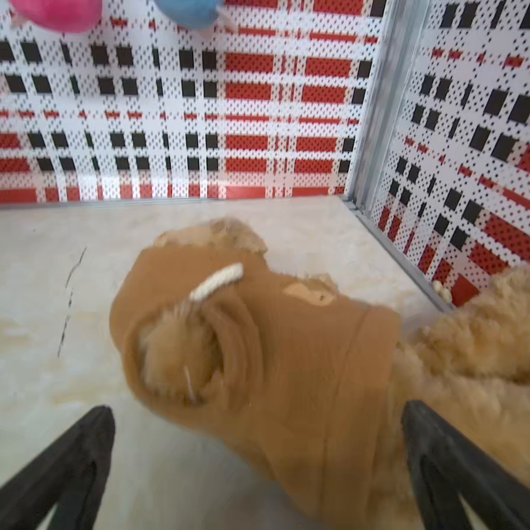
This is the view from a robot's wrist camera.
the brown teddy bear at (282, 367) lateral displacement	1.1 centimeters to the right
the brown teddy bear at (282, 367) distance to camera	12.2 centimeters
